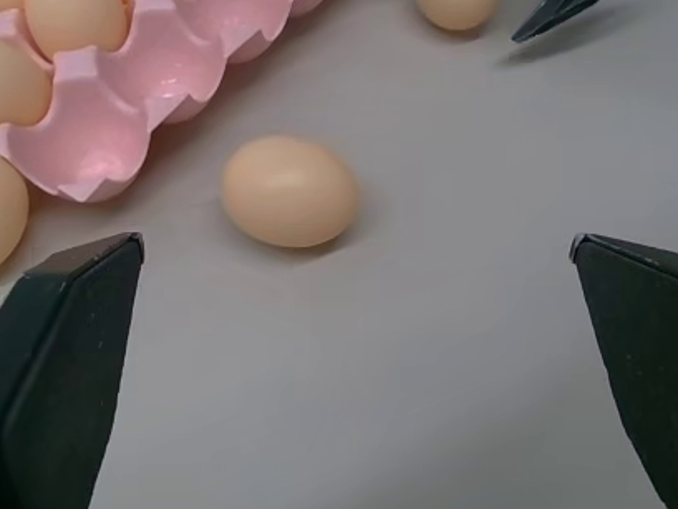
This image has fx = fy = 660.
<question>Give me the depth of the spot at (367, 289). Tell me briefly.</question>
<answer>In camera coordinates, the spot at (367, 289) has a depth of 22.6 cm.</answer>
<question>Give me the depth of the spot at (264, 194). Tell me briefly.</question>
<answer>In camera coordinates, the spot at (264, 194) has a depth of 21.1 cm.</answer>
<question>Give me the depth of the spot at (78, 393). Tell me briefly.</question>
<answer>In camera coordinates, the spot at (78, 393) has a depth of 7.3 cm.</answer>
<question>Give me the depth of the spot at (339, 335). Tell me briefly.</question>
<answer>In camera coordinates, the spot at (339, 335) has a depth of 21.5 cm.</answer>
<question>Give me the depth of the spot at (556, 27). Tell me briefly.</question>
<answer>In camera coordinates, the spot at (556, 27) has a depth of 31.5 cm.</answer>
